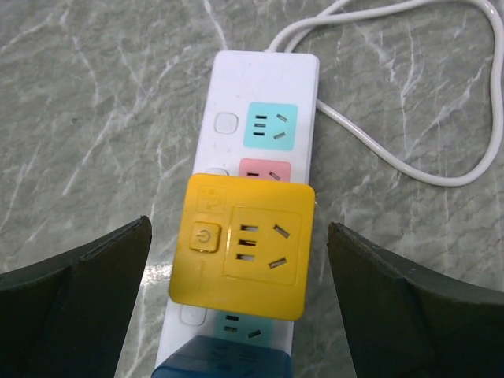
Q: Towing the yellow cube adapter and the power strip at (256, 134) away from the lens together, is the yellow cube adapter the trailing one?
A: yes
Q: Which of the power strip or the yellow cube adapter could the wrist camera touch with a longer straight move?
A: the power strip
